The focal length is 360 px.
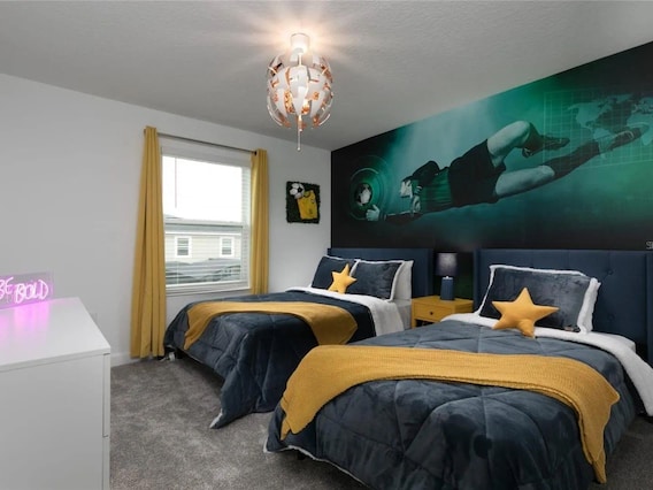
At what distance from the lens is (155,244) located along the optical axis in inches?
137

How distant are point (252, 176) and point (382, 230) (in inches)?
65.7

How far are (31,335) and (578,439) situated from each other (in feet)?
6.60

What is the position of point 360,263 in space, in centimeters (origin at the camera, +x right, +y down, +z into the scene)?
(37, 21, 392)

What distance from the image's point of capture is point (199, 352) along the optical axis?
9.50 ft

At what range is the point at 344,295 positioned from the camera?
364 cm

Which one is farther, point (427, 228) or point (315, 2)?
point (427, 228)

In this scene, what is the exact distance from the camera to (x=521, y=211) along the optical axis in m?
3.11

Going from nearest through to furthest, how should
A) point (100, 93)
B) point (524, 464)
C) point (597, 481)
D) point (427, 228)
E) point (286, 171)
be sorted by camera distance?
point (524, 464) < point (597, 481) < point (100, 93) < point (427, 228) < point (286, 171)

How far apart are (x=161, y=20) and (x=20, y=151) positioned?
1.79 metres

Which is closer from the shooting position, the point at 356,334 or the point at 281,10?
the point at 281,10

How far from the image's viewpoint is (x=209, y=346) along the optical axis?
281 centimetres

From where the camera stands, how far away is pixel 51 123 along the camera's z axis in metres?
3.04

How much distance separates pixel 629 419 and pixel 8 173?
4503 mm

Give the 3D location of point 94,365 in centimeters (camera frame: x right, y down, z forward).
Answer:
(-69, 36, 107)

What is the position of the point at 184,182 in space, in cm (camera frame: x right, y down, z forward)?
(-152, -67, 383)

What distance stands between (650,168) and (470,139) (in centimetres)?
136

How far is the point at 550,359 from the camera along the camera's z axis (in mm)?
1756

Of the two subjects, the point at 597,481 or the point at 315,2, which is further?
the point at 315,2

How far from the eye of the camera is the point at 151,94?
126 inches

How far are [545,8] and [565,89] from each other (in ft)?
3.25

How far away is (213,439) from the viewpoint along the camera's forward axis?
2089 millimetres

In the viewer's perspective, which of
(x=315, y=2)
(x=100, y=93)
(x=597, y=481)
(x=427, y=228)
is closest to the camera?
(x=597, y=481)
